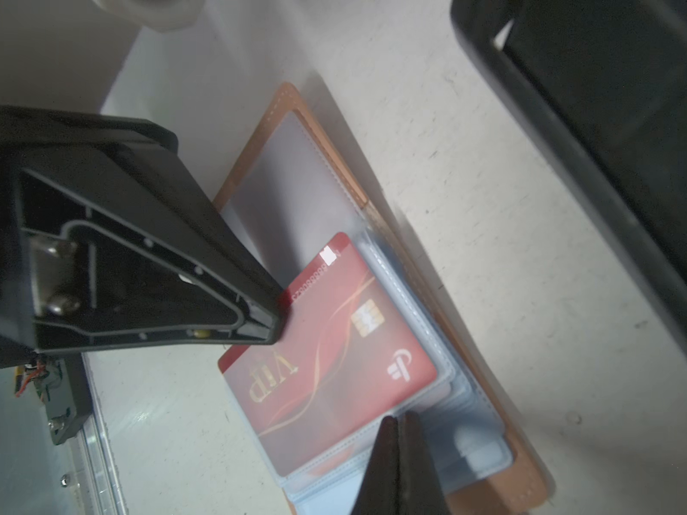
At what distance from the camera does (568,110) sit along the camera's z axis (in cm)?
7.0

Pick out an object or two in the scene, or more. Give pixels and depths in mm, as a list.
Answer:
- red credit card (327, 356): 104 mm
- sleeve pages (462, 428): 84 mm

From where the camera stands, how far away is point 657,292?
61mm

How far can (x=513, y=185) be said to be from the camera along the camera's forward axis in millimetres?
80

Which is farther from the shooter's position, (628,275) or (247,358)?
(247,358)

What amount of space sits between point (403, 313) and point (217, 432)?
0.133 meters

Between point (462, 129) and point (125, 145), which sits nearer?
point (462, 129)

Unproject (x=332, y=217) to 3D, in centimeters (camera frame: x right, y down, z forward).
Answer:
(-0.3, -1.3, 10.8)

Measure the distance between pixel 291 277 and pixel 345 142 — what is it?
55 millimetres

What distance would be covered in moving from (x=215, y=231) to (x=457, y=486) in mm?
117

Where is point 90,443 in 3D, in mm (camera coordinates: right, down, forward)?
(-210, 147, 263)

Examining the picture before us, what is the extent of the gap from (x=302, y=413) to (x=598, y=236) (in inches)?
4.37

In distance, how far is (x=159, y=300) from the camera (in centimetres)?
12.2

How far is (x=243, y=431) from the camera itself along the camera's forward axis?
0.485 feet

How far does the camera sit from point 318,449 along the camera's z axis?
108 millimetres

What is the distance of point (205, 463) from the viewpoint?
0.548 ft

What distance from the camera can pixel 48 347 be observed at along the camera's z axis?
11.0 centimetres

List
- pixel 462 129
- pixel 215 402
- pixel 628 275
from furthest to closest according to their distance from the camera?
pixel 215 402 > pixel 462 129 > pixel 628 275
